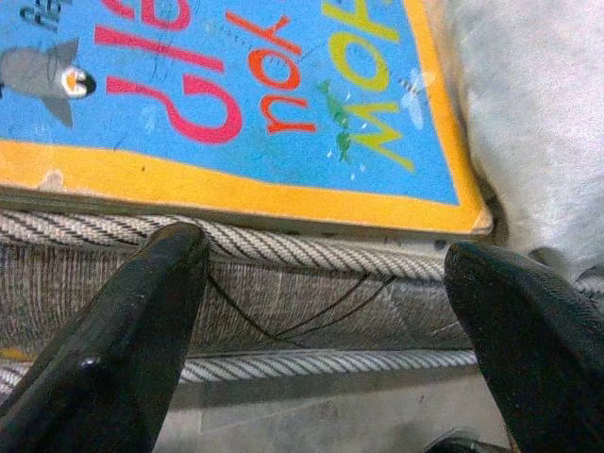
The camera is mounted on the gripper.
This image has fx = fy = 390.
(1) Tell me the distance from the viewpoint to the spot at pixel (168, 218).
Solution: 4.1 inches
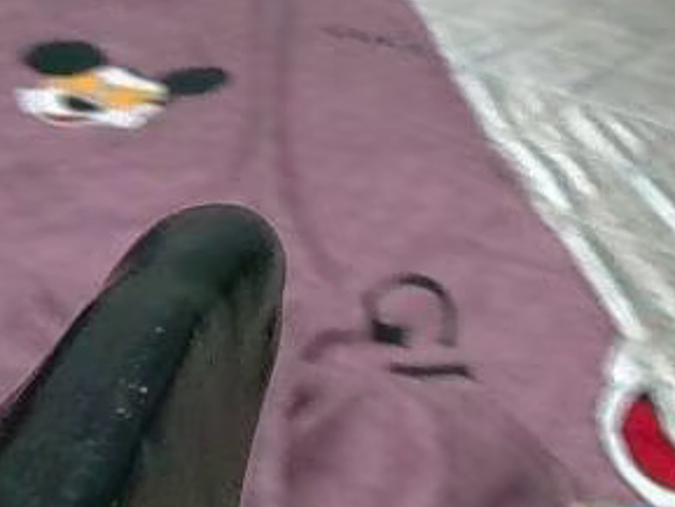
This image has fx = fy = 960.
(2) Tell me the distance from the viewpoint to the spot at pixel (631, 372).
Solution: 16.2 inches
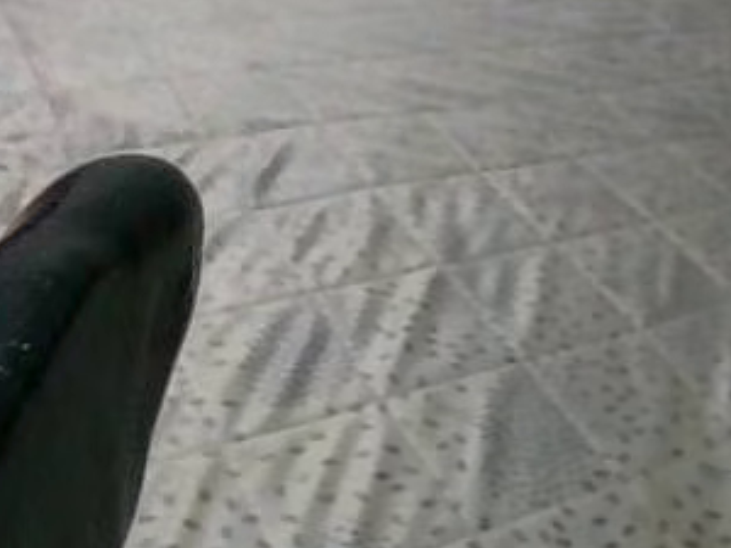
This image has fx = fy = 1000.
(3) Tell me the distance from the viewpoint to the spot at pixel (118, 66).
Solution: 33.4 inches
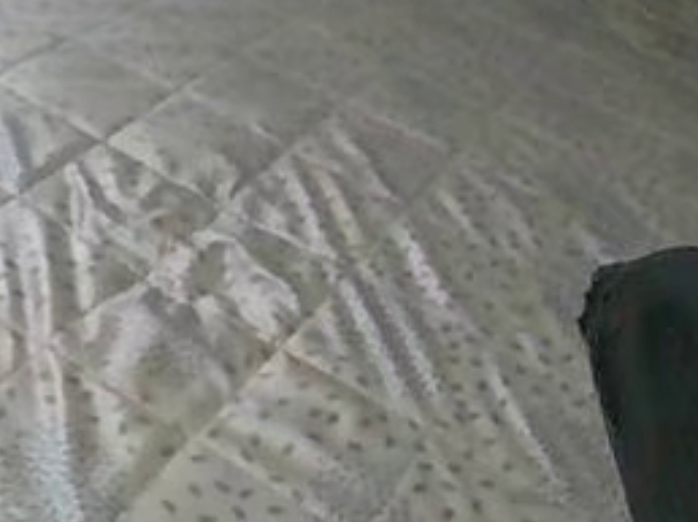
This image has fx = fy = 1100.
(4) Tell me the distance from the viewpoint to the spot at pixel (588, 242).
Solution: 32.9 inches
